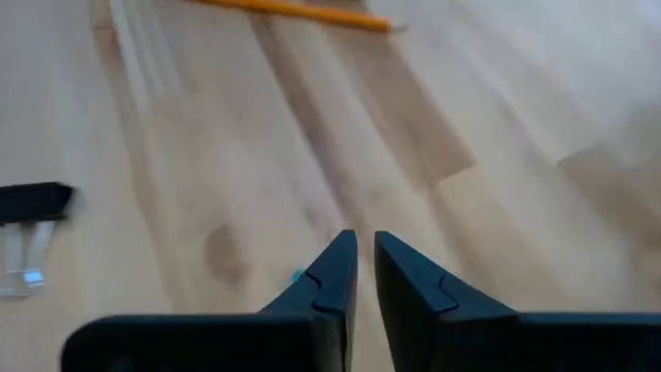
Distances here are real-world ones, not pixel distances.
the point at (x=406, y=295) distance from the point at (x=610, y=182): 7.8 inches
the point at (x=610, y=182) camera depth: 7.9 inches
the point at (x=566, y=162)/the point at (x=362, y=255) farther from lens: the point at (x=566, y=162)
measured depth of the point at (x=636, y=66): 9.5 inches
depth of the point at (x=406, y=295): 2.9 inches
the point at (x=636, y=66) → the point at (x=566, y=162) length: 4.4 inches
